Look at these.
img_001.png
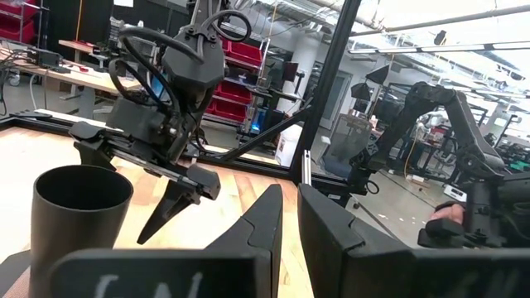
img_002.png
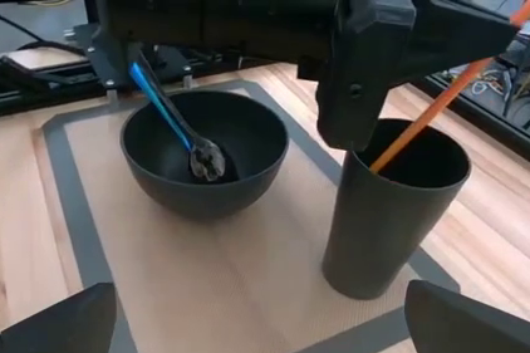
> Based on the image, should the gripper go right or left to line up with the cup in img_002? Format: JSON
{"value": "right"}
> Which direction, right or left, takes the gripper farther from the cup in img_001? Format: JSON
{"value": "right"}
